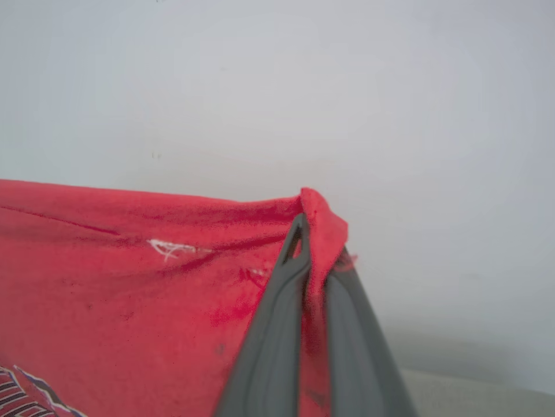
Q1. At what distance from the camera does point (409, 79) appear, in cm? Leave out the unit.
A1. 33.1

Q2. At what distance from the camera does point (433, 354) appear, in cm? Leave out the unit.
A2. 49.2

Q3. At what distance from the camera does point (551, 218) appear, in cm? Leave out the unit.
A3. 35.5

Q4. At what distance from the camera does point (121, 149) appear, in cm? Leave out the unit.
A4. 53.1

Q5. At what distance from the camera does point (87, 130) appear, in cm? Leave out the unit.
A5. 53.2

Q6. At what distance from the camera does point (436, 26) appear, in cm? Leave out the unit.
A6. 29.7

